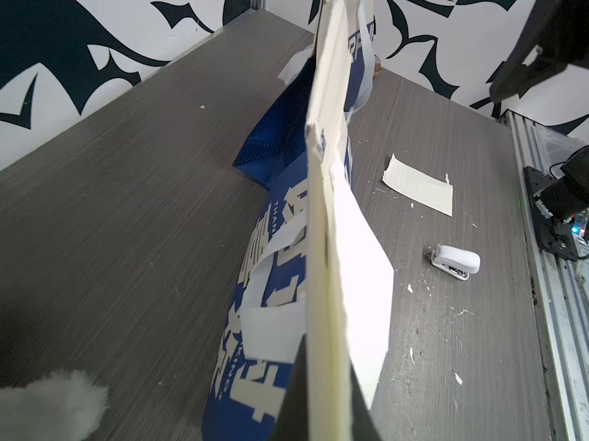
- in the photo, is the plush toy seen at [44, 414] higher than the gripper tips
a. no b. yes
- a
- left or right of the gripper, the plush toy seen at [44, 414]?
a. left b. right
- a
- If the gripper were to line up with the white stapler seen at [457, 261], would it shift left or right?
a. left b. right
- b
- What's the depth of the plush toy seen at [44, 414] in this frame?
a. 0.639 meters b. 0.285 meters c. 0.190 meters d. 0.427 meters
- c
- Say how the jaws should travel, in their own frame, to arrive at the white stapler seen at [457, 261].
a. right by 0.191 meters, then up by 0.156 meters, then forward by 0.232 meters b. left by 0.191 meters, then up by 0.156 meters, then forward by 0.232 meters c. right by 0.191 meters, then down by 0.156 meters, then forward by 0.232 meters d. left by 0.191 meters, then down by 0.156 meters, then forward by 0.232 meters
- c
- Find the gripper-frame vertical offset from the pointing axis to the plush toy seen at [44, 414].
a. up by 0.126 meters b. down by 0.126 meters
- b
